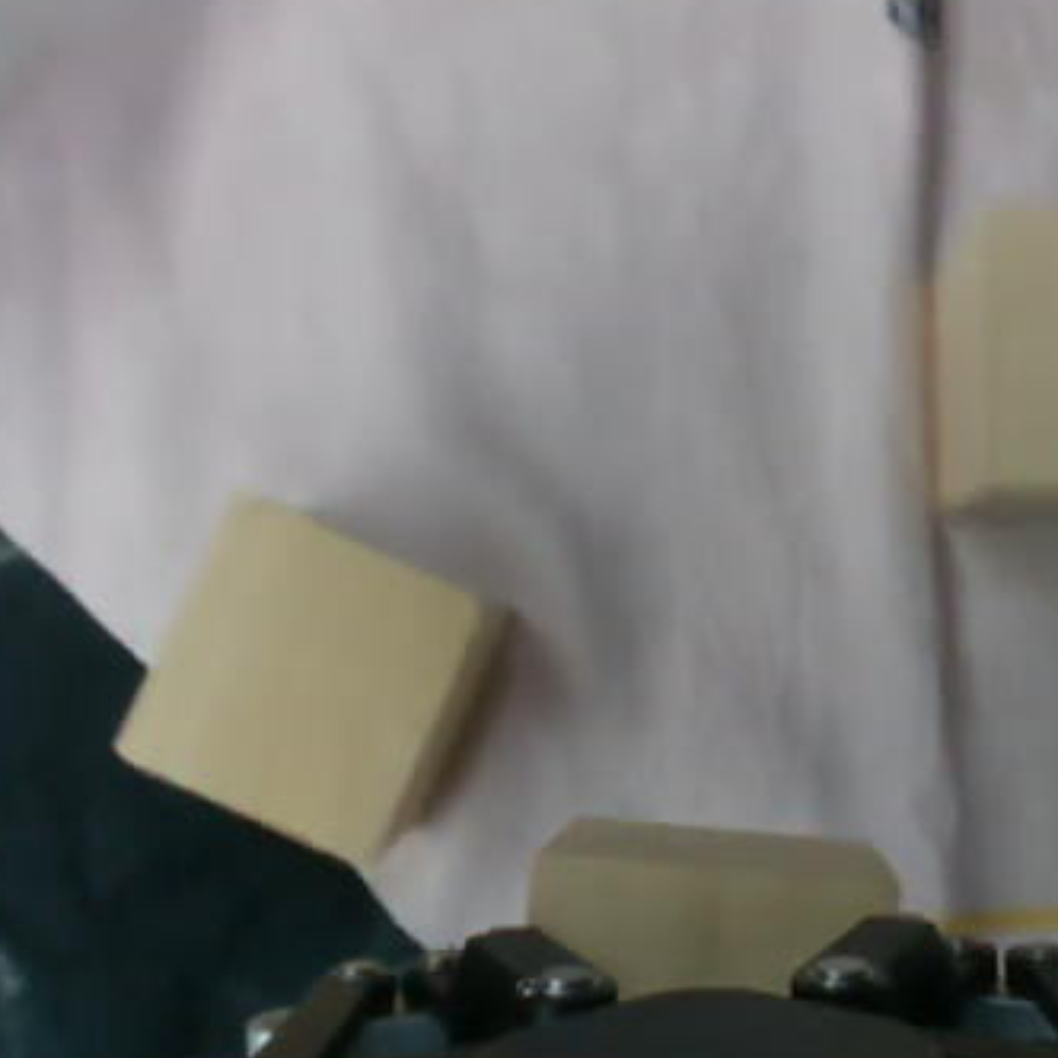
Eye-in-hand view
**5 inches wide hole, the wooden block at column 313, row 680 pass or not
(yes/no)**
yes

**Let me know the depth of the wooden block at column 313, row 680. (Unit: inches) Roughly is fine.**
approximately 12 inches

